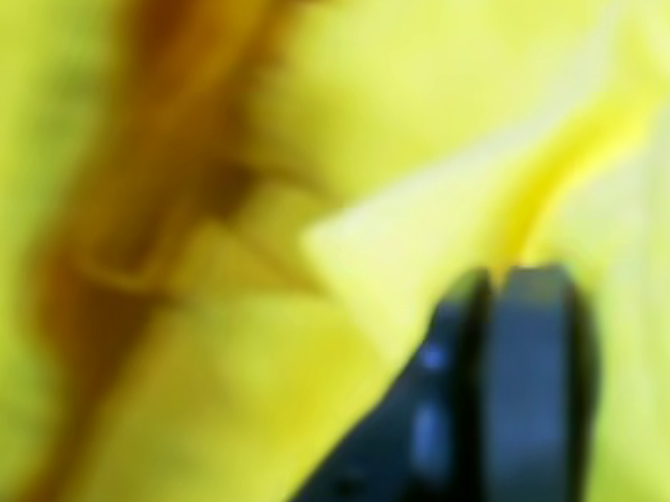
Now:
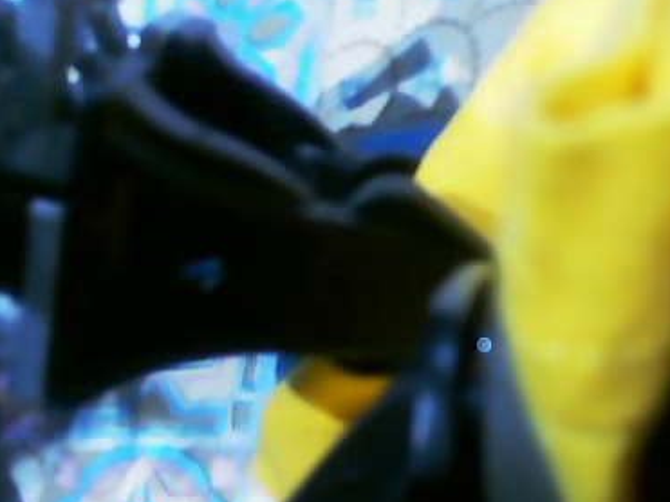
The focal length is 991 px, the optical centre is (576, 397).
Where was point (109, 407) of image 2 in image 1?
out of view
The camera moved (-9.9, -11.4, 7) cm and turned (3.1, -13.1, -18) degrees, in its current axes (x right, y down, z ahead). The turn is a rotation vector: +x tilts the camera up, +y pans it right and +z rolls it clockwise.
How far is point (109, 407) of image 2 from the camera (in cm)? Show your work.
In image 1: out of view, so can't triangulate
Estimated depth ≈ 31.8 cm
